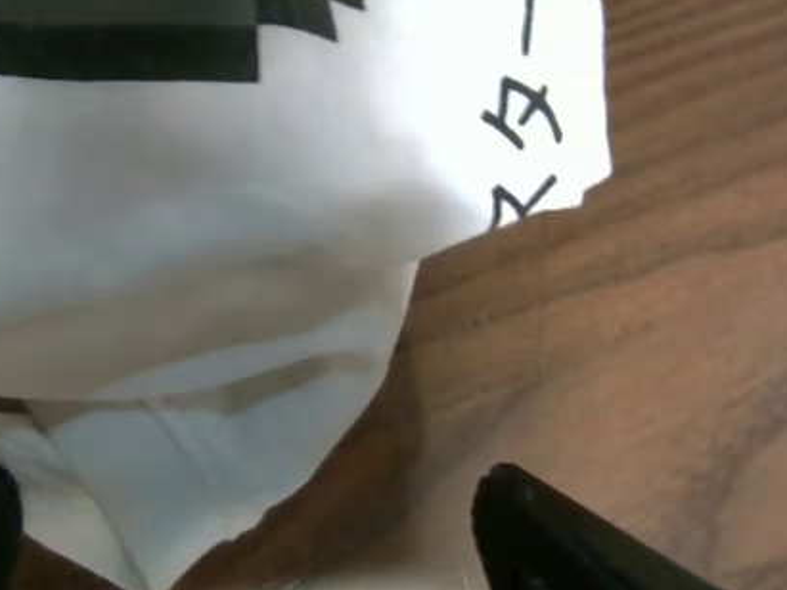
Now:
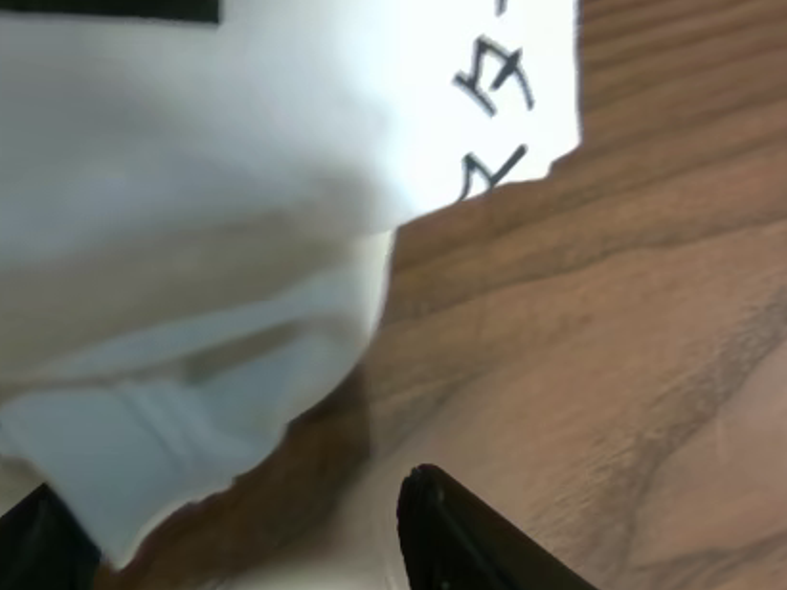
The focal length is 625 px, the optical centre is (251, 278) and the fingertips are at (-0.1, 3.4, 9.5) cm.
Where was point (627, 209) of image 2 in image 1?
[685, 216]
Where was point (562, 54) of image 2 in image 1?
[590, 89]
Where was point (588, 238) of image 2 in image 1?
[647, 245]
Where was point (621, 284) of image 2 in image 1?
[684, 289]
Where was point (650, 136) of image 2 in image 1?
[703, 143]
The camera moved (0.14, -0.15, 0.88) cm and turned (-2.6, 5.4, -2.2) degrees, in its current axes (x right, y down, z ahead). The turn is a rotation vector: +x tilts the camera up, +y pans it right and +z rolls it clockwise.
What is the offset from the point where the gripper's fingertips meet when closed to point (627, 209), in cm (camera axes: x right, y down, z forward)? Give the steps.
Match in image 1: (685, 216)
Lens distortion: small
Corrected for the turn = (685, 216) rotated by (2.6, -5.4, 2.2) degrees = (607, 206)
Parallax in x = 607 - 627 = -20 px
Pixels from centre = 607 - 251 = 356 px
Depth = (focal length * move right - pixels from centre * move ahead) / parallax = (625 * 0.14 - 356 * 0.88) / (-20) = (87.5 - 313.28) / (-20) = -225.78 / (-20) = 11.3 cm
Right of the camera = (x - centre x) * depth / focal length = (627 - 251) * 11.3 / 625 = 6.8 cm
Down from the camera = (y - centre y) * depth / focal length = (209 - 278) * 11.3 / 625 = -1.2 cm
Offset = (right, down, depth) - fingertips = (6.8, -1.2, 11.3) - (-0.1, 3.4, 9.5) = (6.9, -4.6, 1.8) cm
Between the fingers? no
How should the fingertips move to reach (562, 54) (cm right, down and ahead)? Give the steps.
Match in image 1: (590, 89)
Lens distortion: too large to triangulate
Depth by eye ≈ 9.3 cm
Right of the camera = (x - centre x) * depth / focal length = (562 - 251) * 9.3 / 625 = 4.6 cm
Down from the camera = (y - centre y) * depth / focal length = (54 - 278) * 9.3 / 625 = -3.3 cm
Offset = (right, down, depth) - fingertips = (4.6, -3.3, 9.3) - (-0.1, 3.4, 9.5) = (4.7, -6.7, -0.2) cm
Between the fingers? no
